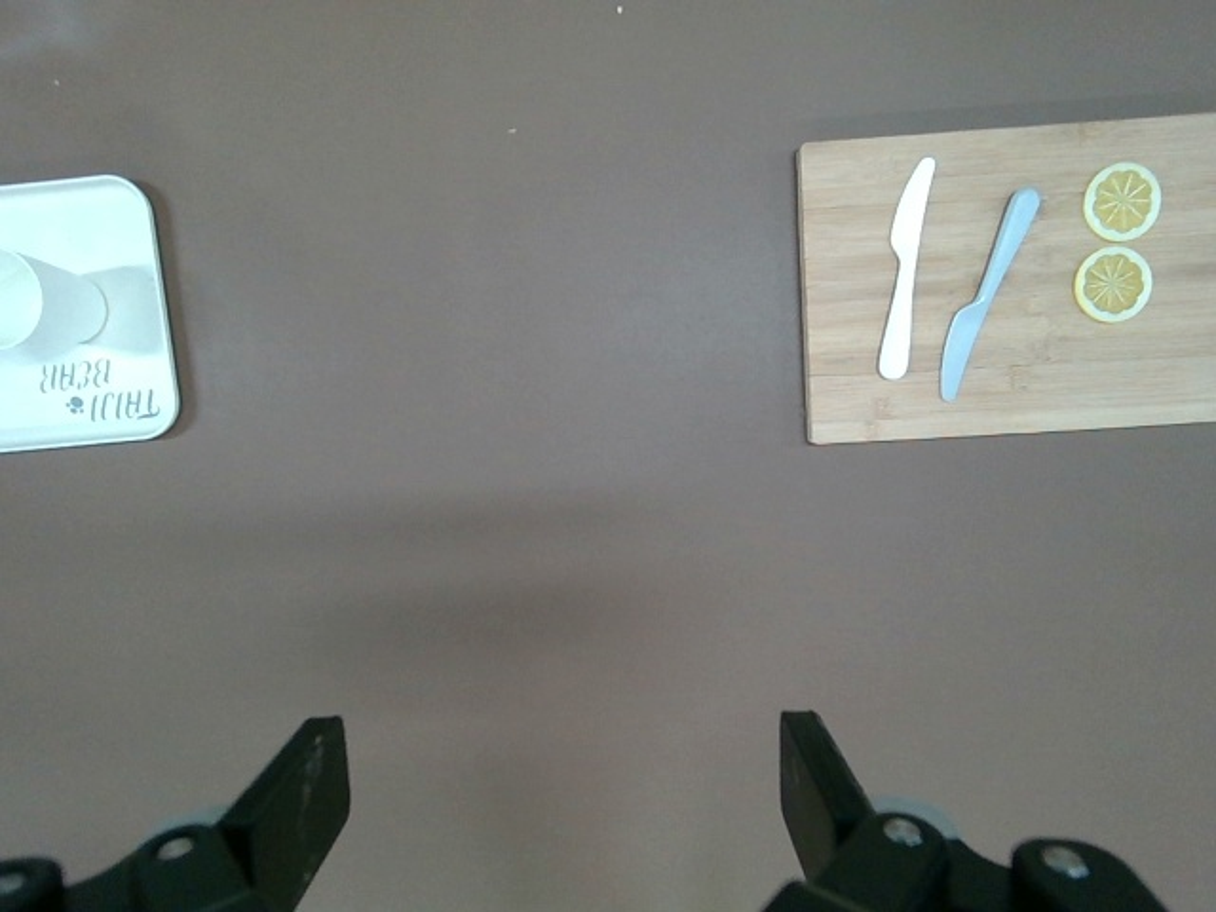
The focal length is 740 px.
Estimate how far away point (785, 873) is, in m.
0.646
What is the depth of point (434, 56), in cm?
59.1
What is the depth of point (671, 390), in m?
0.609
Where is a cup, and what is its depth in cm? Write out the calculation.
Pixel: (52, 308)
Edge pixels: (54, 266), (54, 352)
Size in the image = 352 − 266 = 86 px
Physical size ≈ 6.9 cm
Distance = focal length × physical size ÷ size in the image = 740 × 6.9 ÷ 86 = 59.4 cm
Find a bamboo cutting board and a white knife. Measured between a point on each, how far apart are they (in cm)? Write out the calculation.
Bamboo cutting board: at (1049, 369), depth ≈ 58.2 cm
White knife: at (909, 213), depth ≈ 57.4 cm
Difference in the image plane ≈ 16.8 cm
Depth difference = 58.2 − 57.4 = 0.8 cm
Straight-line distance = √(difference in the image plane² + depth difference²) = √(16.8² + 0.8²) = 16.8 cm
